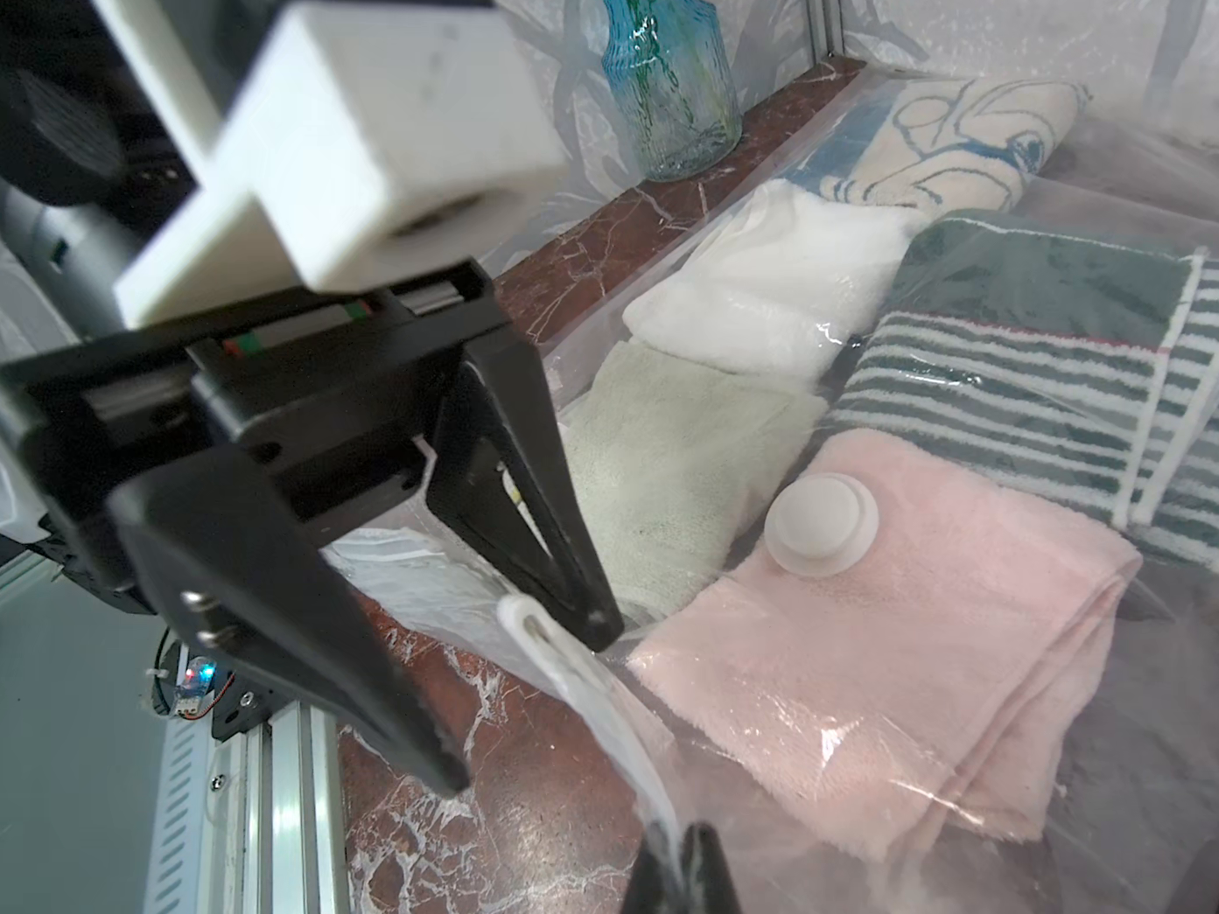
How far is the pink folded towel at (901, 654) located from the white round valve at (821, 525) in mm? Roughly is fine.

About 66 mm.

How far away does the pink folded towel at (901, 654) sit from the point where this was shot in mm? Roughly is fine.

About 231 mm.

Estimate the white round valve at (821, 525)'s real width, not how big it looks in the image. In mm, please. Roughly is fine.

About 52 mm.

